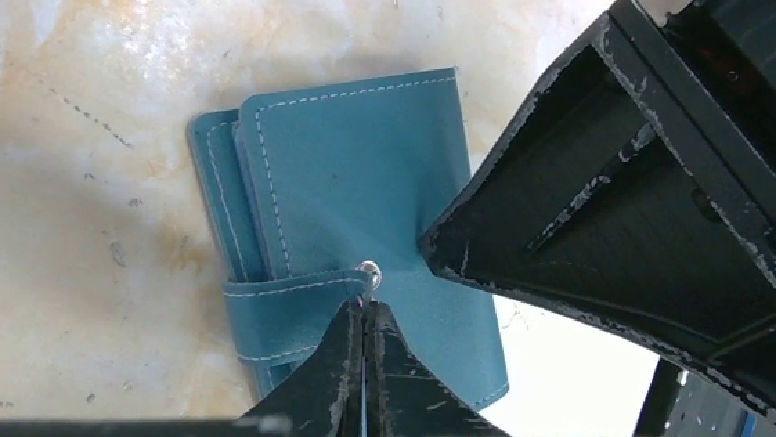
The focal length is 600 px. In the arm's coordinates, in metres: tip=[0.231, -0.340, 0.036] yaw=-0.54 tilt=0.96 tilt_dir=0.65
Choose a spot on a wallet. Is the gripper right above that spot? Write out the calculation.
Wallet: at (332, 166)
Going straight down, the gripper lands at: (321, 308)
Gap right in the image ≈ -0.004 m
Gap up in the image ≈ 0.040 m
Image right, in the arm's axes = (cos(yaw), sin(yaw)) = (cos(-0.54), sin(-0.54)) = (0.858, -0.514)
Image up, in the arm's axes = (-sin(yaw), cos(yaw)) = (0.514, 0.858)
Move = gap right · image right + gap up · image up = -0.004 · (0.858, -0.514) + 0.040 · (0.514, 0.858) = (0.017, 0.036) m
Target = tip + move = (0.231, -0.340) + (0.017, 0.036) = (0.248, -0.304) m
Distance to move = √(0.017² + 0.036²) = 0.040 m
Lined up (within 0.02 m)? 0.040 ≥ 0.02, so no
